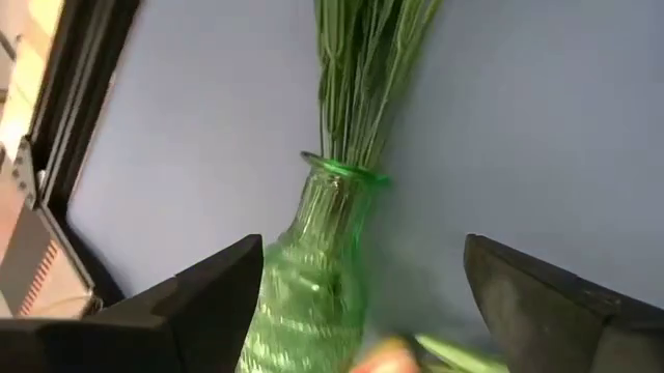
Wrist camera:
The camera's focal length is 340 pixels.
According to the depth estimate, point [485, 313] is 9.4 centimeters from the camera.
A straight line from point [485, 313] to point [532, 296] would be 2.3 centimeters long.
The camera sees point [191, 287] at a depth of 6.9 centimeters.
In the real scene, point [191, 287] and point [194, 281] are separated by 0.3 centimeters, point to point.
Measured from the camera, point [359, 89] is 16.6 centimeters away.
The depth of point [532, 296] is 7.5 centimeters.
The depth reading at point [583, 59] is 14.6 centimeters.
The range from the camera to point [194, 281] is 7.2 centimeters.
